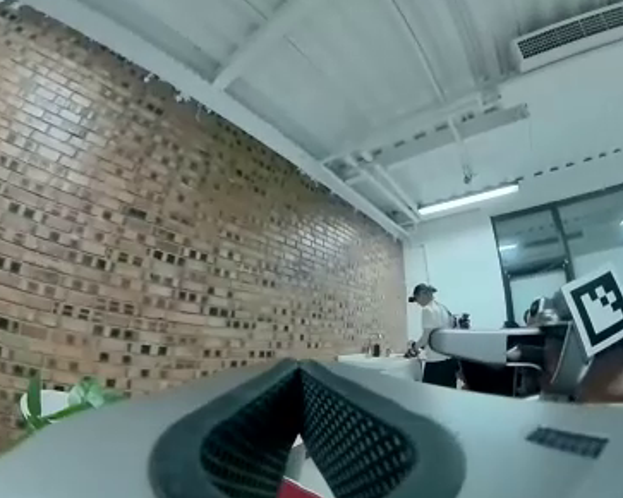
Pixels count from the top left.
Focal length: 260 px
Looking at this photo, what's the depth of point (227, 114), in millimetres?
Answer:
Point (227, 114) is at a depth of 1963 millimetres.
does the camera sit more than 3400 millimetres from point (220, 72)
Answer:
no
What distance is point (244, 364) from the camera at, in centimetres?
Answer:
Point (244, 364) sits 172.7 centimetres from the camera.
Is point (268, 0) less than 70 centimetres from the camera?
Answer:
no
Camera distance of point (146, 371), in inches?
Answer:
The distance between the lens and point (146, 371) is 47.9 inches.
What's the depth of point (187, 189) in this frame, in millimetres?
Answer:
Measured from the camera, point (187, 189) is 1585 millimetres away.
